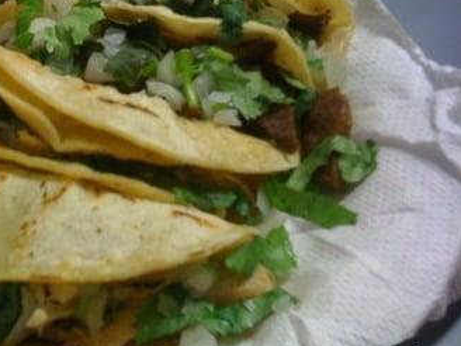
Tell me how long the green herb garnish @ 203,314 is, end to end. Round it.
Answer: 5 cm
I need the length of the grilled beef chunk @ 323,128. Round it.
Answer: 3 cm
In this picture, how far from the camera is the folded tortilla @ 23,235? Round it.
Answer: 36 cm
